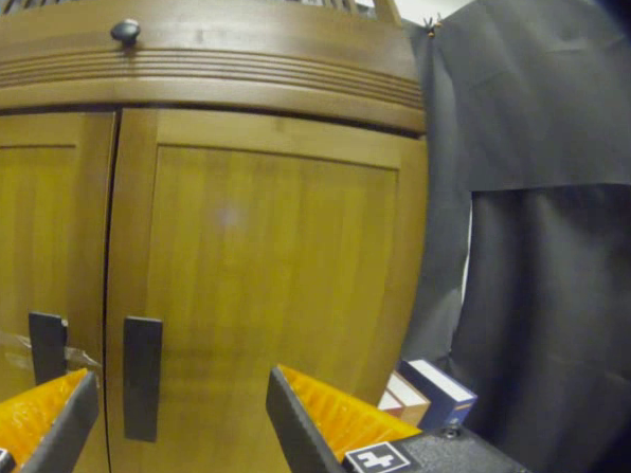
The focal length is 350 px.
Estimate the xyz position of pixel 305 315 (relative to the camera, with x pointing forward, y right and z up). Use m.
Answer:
(0.281, -0.006, -0.075)

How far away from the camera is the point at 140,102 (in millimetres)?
224

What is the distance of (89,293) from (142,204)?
9.3cm

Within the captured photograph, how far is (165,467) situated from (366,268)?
31.6 centimetres

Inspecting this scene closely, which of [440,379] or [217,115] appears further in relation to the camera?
[440,379]

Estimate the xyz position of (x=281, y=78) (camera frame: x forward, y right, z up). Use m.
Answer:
(0.256, -0.018, 0.148)

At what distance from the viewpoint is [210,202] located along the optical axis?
0.249 meters

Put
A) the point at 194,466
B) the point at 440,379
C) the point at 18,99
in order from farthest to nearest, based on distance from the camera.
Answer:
the point at 440,379
the point at 194,466
the point at 18,99

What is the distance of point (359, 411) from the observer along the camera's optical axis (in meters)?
0.111

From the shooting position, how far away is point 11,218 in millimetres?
190

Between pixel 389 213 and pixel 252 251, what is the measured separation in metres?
0.126

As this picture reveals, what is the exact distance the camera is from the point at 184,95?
0.770 ft

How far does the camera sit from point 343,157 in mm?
279

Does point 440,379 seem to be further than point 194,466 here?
Yes

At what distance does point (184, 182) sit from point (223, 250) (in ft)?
0.221

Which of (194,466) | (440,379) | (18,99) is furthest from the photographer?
(440,379)

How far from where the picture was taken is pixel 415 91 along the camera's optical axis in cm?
29.5

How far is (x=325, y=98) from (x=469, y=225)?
929 mm

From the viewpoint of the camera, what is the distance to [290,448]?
10.4 cm

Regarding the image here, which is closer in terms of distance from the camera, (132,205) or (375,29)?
(132,205)

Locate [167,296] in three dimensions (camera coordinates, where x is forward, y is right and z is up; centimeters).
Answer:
(24.4, -11.4, -5.5)

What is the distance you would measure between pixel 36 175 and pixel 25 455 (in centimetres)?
24.5

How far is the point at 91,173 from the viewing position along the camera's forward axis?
211mm
